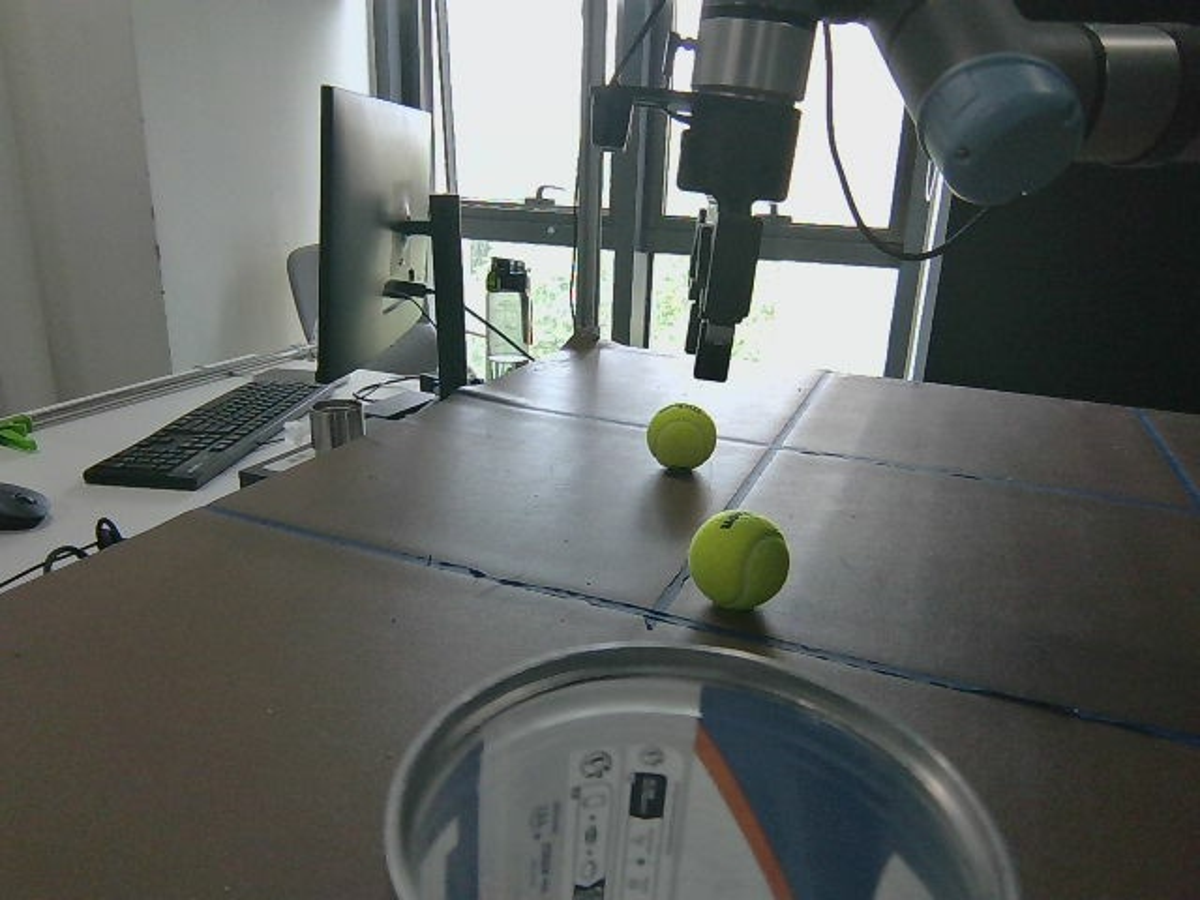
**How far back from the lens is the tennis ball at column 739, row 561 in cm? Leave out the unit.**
56.6

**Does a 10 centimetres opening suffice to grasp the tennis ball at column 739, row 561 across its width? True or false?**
True

